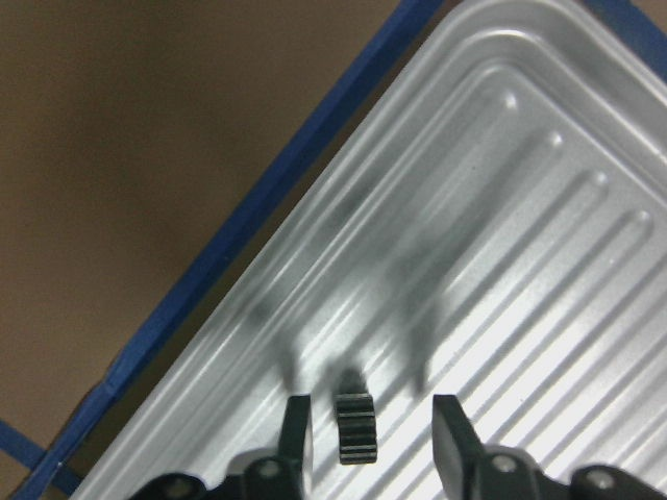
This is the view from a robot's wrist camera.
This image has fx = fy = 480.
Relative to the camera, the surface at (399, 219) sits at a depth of 15.8 cm.
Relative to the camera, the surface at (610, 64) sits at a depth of 14.5 cm.
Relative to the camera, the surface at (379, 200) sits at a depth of 15.6 cm.
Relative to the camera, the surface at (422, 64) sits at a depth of 14.3 cm.
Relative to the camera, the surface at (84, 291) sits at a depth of 16.5 cm.
